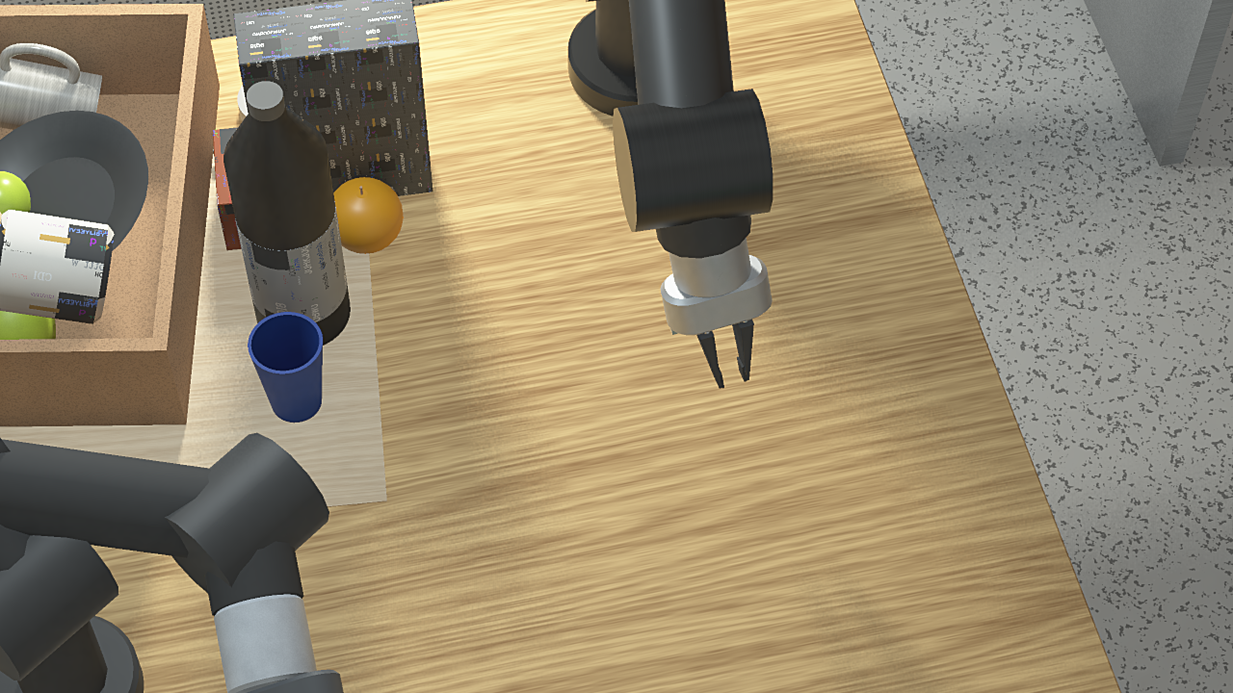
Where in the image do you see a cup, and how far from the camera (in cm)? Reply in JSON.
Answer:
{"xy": [289, 364], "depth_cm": 213.0}

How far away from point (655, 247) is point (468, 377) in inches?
8.98

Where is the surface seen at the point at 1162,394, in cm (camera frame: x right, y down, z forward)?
(68.4, 6.0, 295.3)

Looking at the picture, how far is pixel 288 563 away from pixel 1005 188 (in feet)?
5.17

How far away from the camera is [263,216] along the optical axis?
6.579ft

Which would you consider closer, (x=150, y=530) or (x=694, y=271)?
(x=150, y=530)

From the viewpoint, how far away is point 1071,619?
6.641ft

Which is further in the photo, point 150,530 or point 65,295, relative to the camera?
point 65,295

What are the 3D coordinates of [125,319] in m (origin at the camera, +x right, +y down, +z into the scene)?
(-0.456, -0.025, 2.187)

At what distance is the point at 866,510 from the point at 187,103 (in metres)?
0.73

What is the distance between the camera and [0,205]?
213.5cm

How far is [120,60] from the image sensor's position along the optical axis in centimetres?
229.6

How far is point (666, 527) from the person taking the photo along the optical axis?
2.07 meters

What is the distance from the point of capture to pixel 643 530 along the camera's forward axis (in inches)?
81.50

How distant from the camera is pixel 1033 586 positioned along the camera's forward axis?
204.2 cm

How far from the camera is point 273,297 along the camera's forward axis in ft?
6.92

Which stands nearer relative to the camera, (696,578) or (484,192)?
(696,578)

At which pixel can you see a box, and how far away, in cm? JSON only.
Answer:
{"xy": [348, 83], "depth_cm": 212.6}

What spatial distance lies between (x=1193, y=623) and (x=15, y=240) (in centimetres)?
147.0
